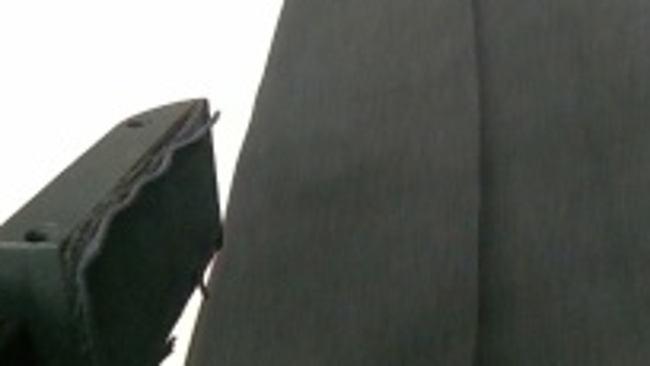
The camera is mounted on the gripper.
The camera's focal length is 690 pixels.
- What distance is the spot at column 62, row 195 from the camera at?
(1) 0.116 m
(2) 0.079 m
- 2
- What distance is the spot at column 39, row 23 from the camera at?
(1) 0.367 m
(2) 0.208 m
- 2
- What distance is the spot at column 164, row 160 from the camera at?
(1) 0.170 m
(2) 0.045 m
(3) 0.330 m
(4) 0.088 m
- 4
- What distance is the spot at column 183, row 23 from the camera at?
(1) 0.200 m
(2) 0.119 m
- 1
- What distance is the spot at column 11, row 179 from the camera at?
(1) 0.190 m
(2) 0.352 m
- 1
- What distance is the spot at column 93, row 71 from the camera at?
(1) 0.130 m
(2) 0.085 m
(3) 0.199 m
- 3
